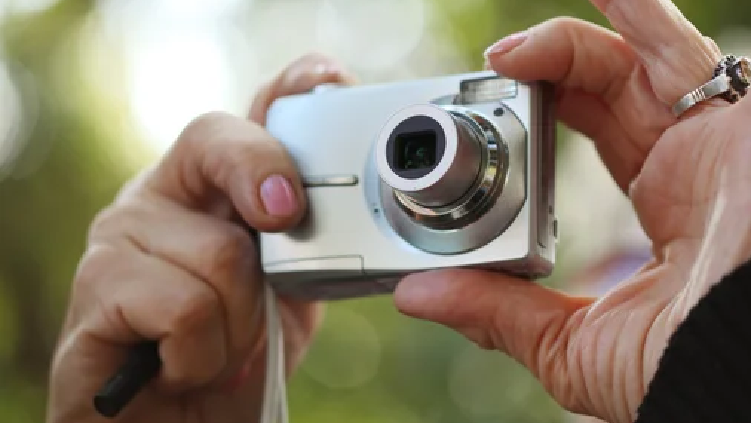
[request] Determine the physical width of the camera lens at pixel x=429, y=155. Answer in metres. Leave out the unit.
[reply] 0.030
[request] What's the depth to the dark pen-like object? Answer in metres. Leave out the unit.
[reply] 0.467
[request] Check the length of the silver digital camera. Answer in metres. Leave out the unit.
[reply] 0.092
[request] How far is the silver digital camera from where the picture was taken? Answer in metres. Leave out the unit.
[reply] 0.413
[request] What's the dark pen-like object's width? Answer in metres. Leave out the unit.
[reply] 0.009
